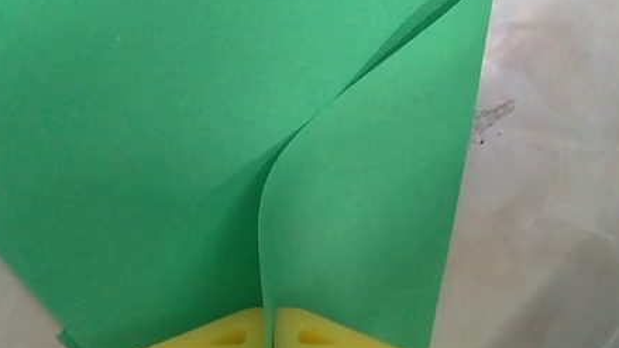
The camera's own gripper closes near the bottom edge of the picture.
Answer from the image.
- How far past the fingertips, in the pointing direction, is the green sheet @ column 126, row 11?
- ~0.9 centimeters
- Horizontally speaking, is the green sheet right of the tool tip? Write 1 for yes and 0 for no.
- 0
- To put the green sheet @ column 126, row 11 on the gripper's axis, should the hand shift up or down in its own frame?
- up
